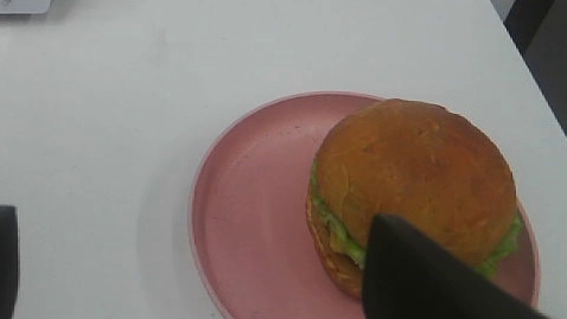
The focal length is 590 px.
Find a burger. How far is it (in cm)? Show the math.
Pixel: (411, 185)
Opposite edges: (306, 209), (513, 178)
Size in the image = sqrt((513 - 306)**2 + (209 - 178)**2) = 209 px
Physical size ~ 10.3 cm
Distance from the camera = focal length * physical size / size in the image = 590 * 10.3 / 209 = 29.1 cm
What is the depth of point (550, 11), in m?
0.528
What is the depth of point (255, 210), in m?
0.368
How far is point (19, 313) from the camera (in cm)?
11.0
